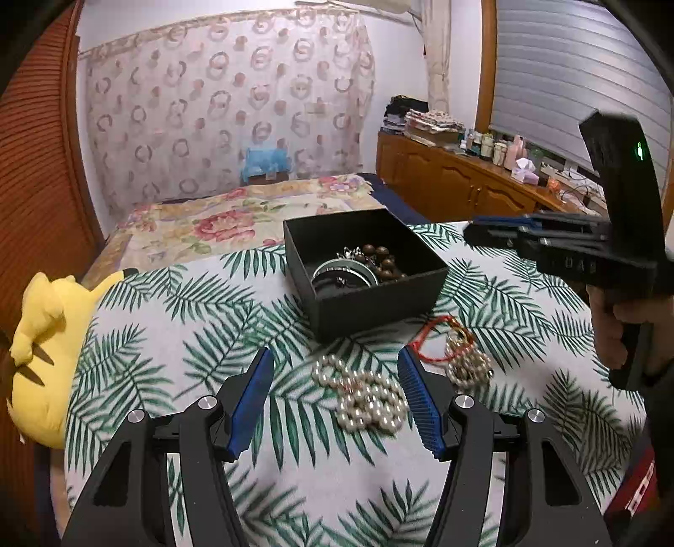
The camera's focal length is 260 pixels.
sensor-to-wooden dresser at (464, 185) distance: 132.8cm.
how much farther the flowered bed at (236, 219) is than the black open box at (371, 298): 82.1cm.
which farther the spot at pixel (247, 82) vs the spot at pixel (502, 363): The spot at pixel (247, 82).
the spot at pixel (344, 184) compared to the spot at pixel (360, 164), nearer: The spot at pixel (344, 184).
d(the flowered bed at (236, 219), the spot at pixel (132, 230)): 51.4cm.
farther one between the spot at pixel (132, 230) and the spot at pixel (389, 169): The spot at pixel (389, 169).
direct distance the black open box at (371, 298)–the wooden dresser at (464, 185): 147.2cm.
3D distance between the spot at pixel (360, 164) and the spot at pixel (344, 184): 86.7cm.
